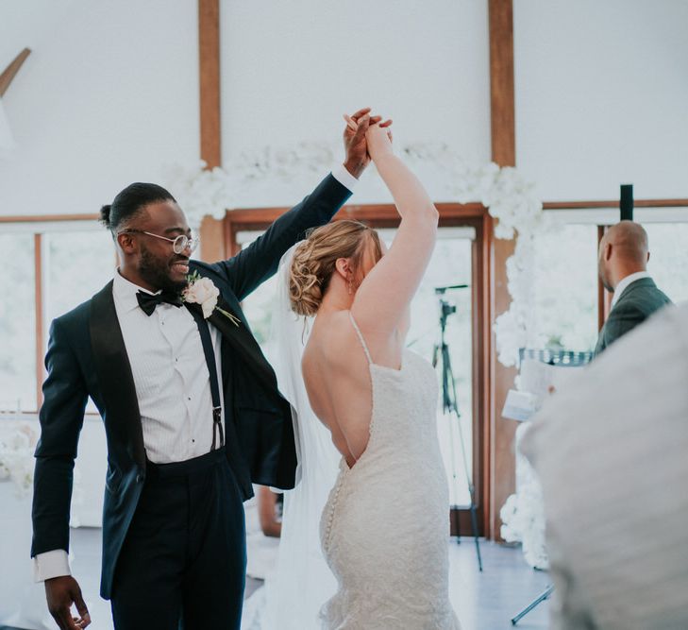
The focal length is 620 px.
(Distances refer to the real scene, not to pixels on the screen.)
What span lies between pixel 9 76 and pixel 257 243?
4.26 metres

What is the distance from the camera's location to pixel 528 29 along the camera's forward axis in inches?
184

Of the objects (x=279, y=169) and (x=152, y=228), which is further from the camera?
(x=279, y=169)

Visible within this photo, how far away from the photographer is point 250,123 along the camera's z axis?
4.93 metres

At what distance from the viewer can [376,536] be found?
1430mm

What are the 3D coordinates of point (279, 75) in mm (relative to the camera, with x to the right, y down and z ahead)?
(-507, -1894, 4898)

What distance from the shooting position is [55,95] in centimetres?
511

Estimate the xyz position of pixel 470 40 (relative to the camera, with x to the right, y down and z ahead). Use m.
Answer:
(0.96, -2.09, 4.73)

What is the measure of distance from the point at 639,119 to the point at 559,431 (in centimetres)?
483

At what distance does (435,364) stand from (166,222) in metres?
2.96

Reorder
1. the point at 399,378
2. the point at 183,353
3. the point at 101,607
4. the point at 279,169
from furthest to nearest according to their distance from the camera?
the point at 279,169 → the point at 101,607 → the point at 183,353 → the point at 399,378

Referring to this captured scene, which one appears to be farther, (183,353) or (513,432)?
(513,432)

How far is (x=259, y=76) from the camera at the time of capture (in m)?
4.93

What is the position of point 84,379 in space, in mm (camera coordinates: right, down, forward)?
(-712, 176, 1701)

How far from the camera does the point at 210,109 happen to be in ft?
16.1

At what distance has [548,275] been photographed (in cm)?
473

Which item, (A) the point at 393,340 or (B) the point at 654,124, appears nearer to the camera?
(A) the point at 393,340

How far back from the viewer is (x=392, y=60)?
479 centimetres

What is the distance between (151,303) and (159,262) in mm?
124

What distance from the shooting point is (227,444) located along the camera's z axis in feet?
5.79

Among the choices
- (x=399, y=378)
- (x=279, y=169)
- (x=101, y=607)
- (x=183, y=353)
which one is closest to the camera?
(x=399, y=378)

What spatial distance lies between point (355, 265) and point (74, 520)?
2644 mm

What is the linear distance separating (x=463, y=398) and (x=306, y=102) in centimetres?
264
